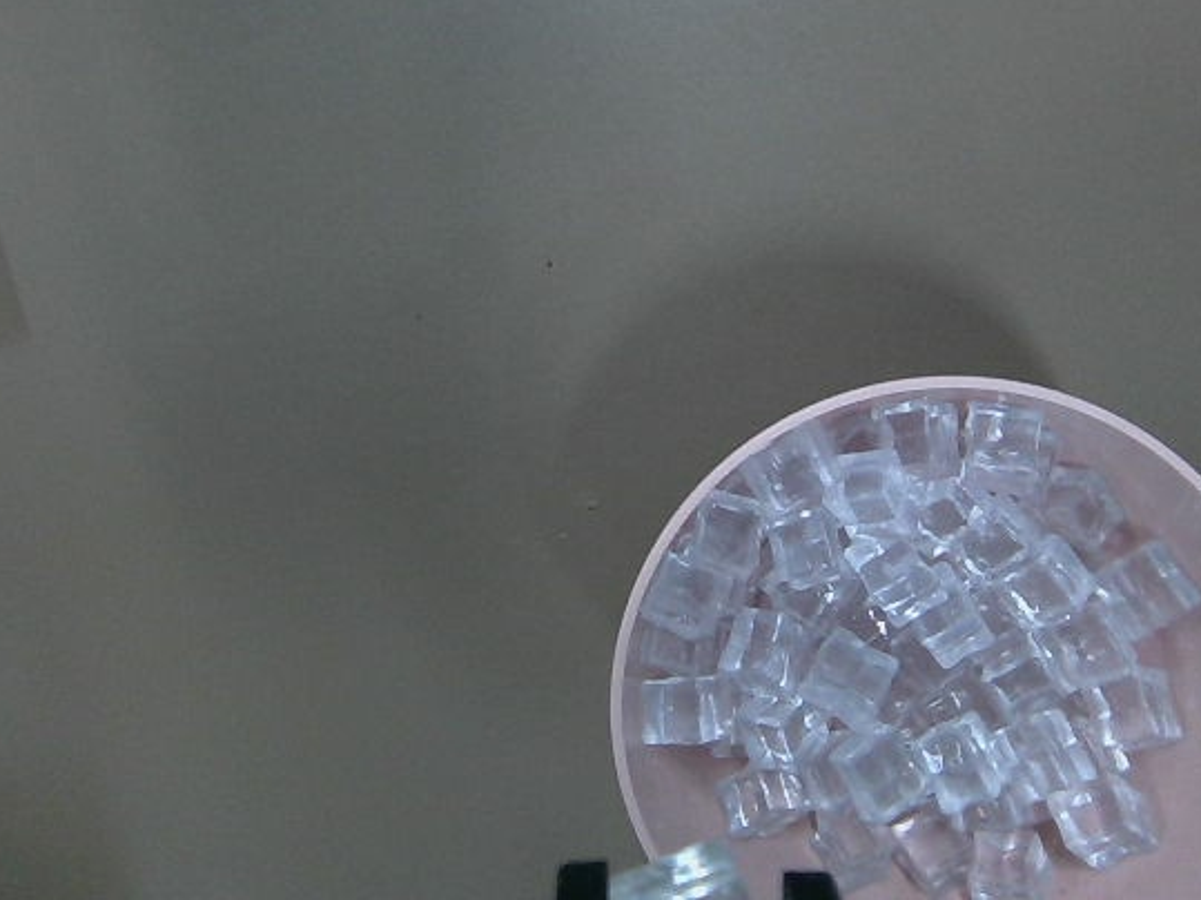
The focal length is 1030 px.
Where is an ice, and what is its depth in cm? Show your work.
Position in the image: (1104, 816)
Opposite edges: (1062, 837), (1148, 804)
Size in the image = √((1148 - 1062)² + (837 - 804)²) = 92 px
Real size ≈ 2.9 cm
Depth = focal length × real size / size in the image = 1030 × 2.9 / 92 = 32.5 cm
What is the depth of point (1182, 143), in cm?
38.2
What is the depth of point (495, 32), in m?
0.39
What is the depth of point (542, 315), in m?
0.40
